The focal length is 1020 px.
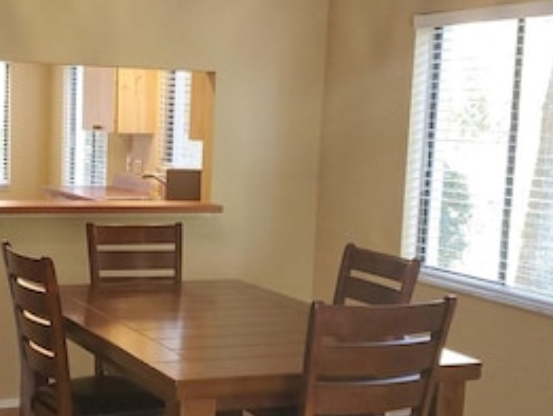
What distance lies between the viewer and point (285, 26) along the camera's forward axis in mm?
5196

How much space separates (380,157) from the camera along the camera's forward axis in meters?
4.97

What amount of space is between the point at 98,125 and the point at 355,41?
101 inches

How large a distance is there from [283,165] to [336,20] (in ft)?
2.55

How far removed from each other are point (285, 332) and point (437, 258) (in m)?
1.68

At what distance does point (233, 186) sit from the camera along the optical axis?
204 inches

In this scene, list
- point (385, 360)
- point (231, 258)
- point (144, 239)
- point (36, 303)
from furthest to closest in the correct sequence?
point (231, 258) > point (144, 239) > point (36, 303) > point (385, 360)

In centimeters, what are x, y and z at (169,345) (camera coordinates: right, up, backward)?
(-31, -40, -293)

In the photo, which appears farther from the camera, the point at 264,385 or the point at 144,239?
the point at 144,239

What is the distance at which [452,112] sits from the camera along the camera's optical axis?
4633mm

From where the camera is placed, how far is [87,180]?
785 cm

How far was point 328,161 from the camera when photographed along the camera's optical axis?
5.33 meters

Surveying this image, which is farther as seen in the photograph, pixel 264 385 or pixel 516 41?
pixel 516 41

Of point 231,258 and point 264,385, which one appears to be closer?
point 264,385

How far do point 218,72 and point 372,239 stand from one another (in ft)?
3.65

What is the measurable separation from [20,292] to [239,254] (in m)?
2.10

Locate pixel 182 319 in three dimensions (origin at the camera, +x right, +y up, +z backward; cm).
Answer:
(-31, -37, -333)

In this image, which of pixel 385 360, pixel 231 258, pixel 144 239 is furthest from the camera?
pixel 231 258

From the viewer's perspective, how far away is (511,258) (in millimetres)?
4312

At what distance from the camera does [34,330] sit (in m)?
3.21

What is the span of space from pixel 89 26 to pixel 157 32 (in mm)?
342

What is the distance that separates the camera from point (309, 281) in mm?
5444

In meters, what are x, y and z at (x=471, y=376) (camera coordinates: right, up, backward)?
(0.56, -0.49, -3.00)
